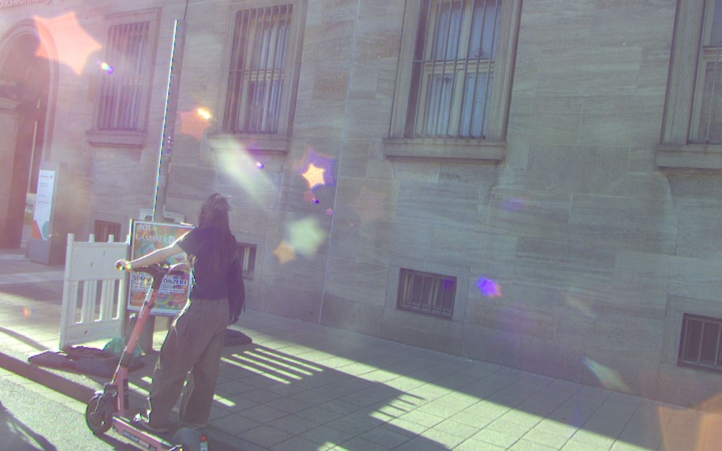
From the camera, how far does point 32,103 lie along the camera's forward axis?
1485cm

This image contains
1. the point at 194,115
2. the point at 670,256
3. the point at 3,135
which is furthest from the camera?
the point at 3,135

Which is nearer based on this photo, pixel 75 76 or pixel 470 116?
pixel 470 116

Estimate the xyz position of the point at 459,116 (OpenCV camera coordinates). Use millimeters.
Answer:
(1297, -1377, 7784)

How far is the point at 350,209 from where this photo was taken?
27.1ft

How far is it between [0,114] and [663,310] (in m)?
14.5

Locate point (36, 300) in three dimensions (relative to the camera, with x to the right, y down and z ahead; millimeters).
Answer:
(-4565, 1024, 8356)

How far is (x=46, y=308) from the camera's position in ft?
25.7

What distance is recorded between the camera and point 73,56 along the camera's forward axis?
1221cm

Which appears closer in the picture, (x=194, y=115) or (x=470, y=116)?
(x=470, y=116)

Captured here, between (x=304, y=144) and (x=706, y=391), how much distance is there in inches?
233

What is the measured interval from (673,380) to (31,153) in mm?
14904

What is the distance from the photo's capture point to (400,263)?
7.75 metres

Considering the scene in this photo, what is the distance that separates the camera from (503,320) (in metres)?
6.95

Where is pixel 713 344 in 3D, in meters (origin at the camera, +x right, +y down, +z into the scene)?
(3.61, 1.17, 5.92)

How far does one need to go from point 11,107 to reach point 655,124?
549 inches

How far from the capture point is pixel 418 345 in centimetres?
749

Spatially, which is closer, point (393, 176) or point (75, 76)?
point (393, 176)

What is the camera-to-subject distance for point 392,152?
7861 mm

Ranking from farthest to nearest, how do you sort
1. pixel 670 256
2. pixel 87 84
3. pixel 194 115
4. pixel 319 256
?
pixel 87 84
pixel 194 115
pixel 319 256
pixel 670 256

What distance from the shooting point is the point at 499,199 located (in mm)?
7099

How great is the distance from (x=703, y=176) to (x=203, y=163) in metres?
7.28

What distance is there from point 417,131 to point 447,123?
417mm
